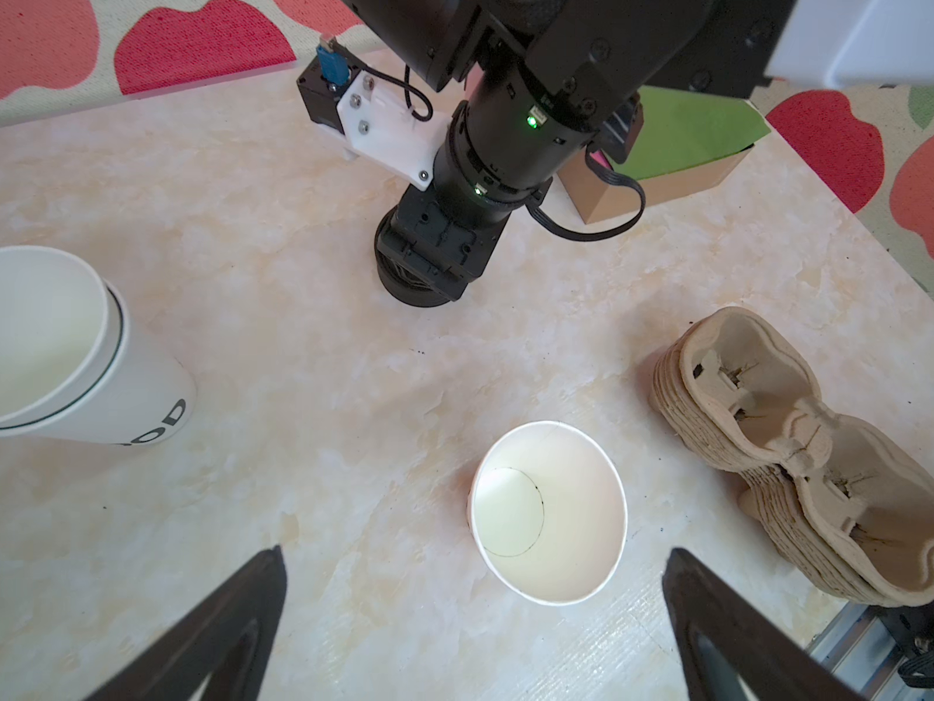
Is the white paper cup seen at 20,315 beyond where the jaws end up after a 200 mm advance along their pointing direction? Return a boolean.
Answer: False
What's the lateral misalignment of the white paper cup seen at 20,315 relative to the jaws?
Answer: Probably 262 mm to the left.
